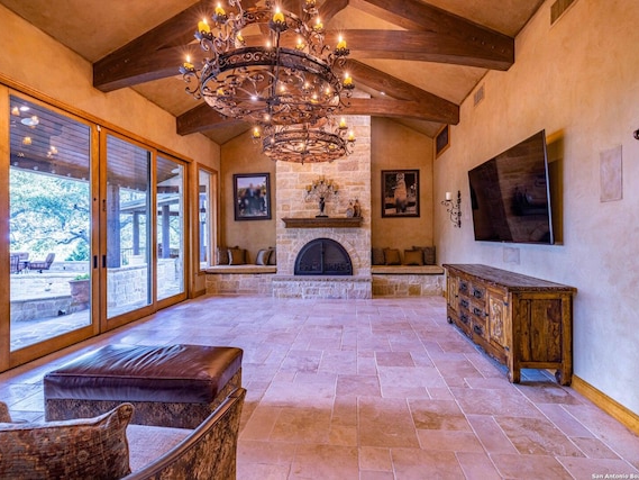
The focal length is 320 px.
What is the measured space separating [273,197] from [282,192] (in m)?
1.23

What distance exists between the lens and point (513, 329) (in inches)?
103

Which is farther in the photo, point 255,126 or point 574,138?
point 255,126

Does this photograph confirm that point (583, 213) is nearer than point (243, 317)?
Yes

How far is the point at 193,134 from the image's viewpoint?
6.63m

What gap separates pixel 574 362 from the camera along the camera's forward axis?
102 inches

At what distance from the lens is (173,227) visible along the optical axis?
6182 mm

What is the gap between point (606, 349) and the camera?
2.25 meters

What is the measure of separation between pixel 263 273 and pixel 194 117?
3.33 meters

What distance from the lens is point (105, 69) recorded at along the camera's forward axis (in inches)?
158

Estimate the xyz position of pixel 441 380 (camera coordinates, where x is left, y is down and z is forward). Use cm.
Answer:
(-107, 122, 277)

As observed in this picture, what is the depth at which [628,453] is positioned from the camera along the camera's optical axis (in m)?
1.80

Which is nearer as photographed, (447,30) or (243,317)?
(447,30)

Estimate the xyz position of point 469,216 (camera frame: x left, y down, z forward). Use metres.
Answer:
(-2.37, -0.37, 4.98)

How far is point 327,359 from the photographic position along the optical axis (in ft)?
10.8

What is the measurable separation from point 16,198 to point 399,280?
5.80m

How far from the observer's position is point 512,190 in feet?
10.3

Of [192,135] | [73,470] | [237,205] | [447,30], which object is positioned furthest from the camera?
[237,205]

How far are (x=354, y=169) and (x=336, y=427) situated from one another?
5290 mm

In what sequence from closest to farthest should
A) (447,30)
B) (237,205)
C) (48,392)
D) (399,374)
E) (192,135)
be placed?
1. (48,392)
2. (399,374)
3. (447,30)
4. (192,135)
5. (237,205)

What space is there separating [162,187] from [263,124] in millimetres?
3075

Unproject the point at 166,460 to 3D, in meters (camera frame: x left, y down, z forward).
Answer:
(0.39, 0.56, 0.83)

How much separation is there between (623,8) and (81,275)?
5.66 meters
